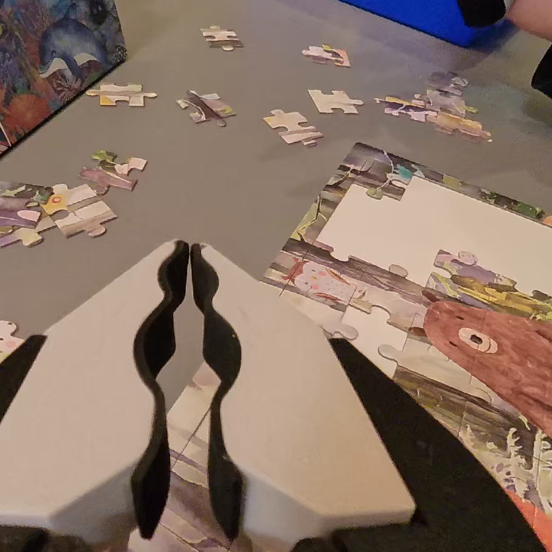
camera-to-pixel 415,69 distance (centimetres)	46.7
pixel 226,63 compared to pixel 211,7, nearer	pixel 226,63
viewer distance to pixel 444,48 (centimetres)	51.3
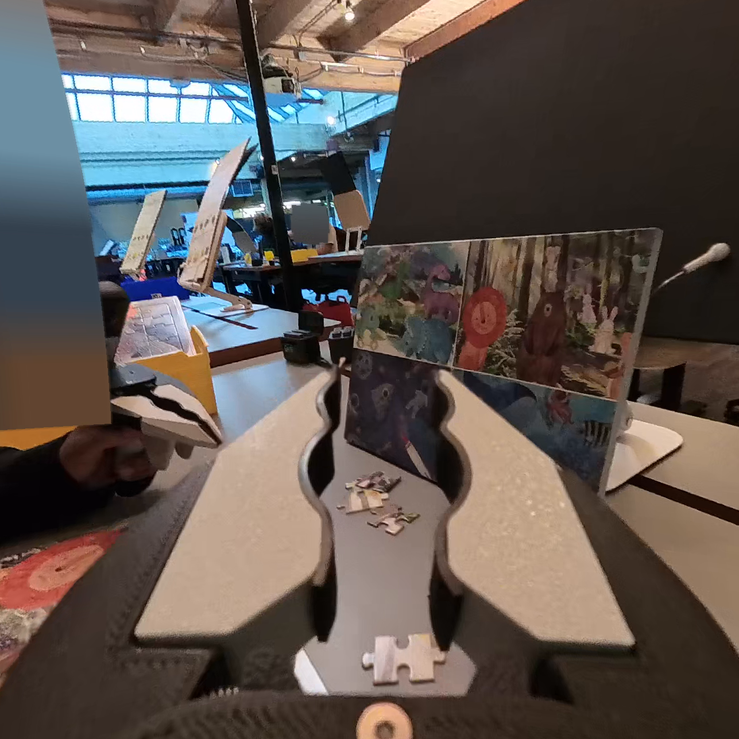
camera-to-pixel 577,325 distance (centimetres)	32.5
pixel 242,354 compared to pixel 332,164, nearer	pixel 242,354
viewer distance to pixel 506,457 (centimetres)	9.3
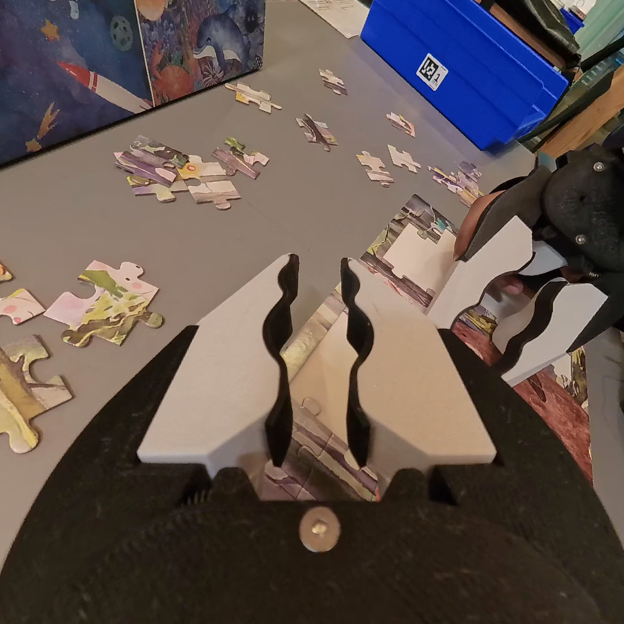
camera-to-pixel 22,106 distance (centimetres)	16.7
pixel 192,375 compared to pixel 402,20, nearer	pixel 192,375
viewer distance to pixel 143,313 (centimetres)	16.6
